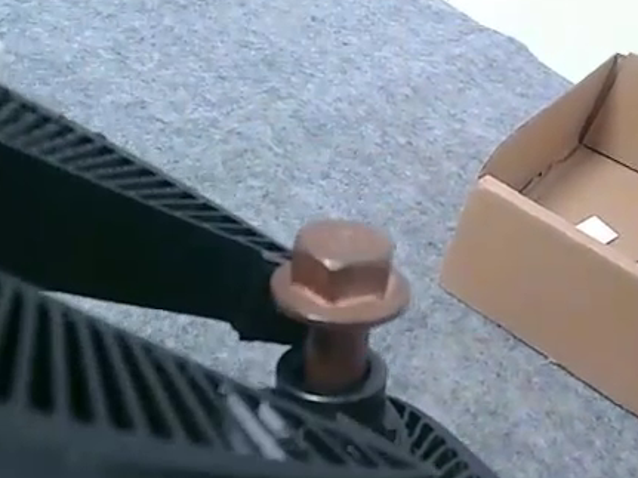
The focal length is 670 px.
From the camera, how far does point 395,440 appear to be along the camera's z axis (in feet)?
0.362

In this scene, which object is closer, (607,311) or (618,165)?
(607,311)

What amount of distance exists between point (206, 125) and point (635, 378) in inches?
10.30

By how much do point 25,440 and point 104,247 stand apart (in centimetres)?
4.7

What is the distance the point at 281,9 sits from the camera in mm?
502

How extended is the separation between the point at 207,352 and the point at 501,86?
0.305m

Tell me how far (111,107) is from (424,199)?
182mm

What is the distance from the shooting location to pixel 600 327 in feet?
0.917

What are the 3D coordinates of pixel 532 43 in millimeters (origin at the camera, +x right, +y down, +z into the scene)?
(165, -151, 519)

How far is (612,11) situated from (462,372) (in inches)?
12.22

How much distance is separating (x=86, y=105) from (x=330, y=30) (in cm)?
18.9

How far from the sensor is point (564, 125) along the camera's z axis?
381 millimetres

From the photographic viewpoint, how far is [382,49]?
1.589ft

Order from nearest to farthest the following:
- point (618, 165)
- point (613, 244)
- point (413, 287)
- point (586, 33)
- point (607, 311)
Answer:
point (607, 311)
point (413, 287)
point (613, 244)
point (618, 165)
point (586, 33)

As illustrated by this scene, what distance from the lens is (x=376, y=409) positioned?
10.7cm

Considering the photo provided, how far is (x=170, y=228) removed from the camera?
0.104 meters

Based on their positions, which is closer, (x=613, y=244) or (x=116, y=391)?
(x=116, y=391)

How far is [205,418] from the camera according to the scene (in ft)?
0.258

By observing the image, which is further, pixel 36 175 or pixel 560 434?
pixel 560 434

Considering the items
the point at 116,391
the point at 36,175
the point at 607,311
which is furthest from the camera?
the point at 607,311

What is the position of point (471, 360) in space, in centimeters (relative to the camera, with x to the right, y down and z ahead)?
(7.0, 5.6, 29.9)

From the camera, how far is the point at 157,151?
1.199 feet

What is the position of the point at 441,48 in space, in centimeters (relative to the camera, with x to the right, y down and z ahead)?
(9.1, -14.1, 50.2)
